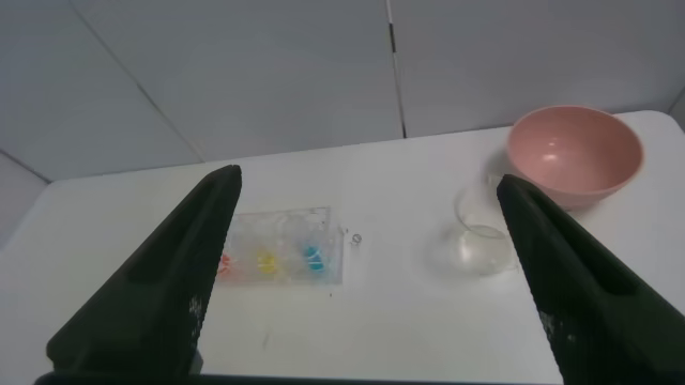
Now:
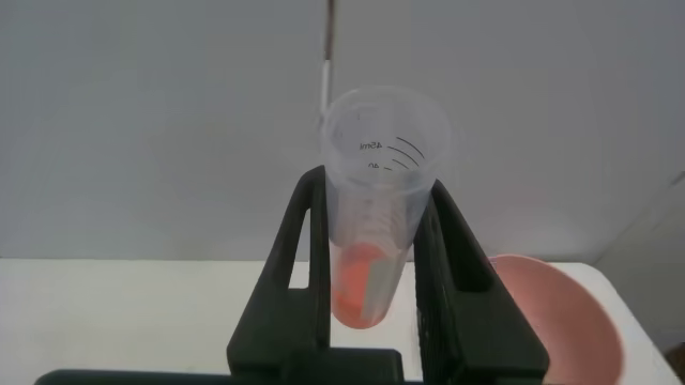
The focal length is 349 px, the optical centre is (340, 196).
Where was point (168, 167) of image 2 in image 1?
[297, 78]
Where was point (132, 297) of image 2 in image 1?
[288, 170]
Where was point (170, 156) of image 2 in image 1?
[297, 71]
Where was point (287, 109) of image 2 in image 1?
[364, 21]
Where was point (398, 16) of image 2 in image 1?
out of view
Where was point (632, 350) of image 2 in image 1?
out of view
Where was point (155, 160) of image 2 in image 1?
[289, 75]
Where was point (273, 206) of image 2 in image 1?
[367, 96]
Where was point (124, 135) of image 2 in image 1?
[270, 62]
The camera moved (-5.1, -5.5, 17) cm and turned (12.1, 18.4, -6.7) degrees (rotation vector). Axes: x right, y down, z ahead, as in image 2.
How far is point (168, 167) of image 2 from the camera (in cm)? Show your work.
Match in image 1: (297, 78)
Lens distortion: small
Corrected for the turn = (297, 78) rotated by (-12.1, -18.4, 6.7) degrees = (191, 138)
Disparity in y = 138 - 167 = -29 px
Pixels from centre = 138 - 196 = -58 px
Depth = (focal length × move down - pixels from centre × move ahead) / disparity = (349 × (-5.5) - (-58) × 17) / (-29) = (-1919.5 - (-986)) / (-29) = -933.5 / (-29) = 32.2 cm
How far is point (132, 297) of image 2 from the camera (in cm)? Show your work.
Match in image 1: (288, 170)
Lens distortion: small
Corrected for the turn = (288, 170) rotated by (-12.1, -18.4, 6.7) degrees = (162, 232)
Disparity in y = 232 - 297 = -65 px
Pixels from centre = 232 - 196 = 36 px
Depth = (focal length × move down - pixels from centre × move ahead) / disparity = (349 × (-5.5) - 36 × 17) / (-65) = (-1919.5 - 612) / (-65) = -2531.5 / (-65) = 38.9 cm
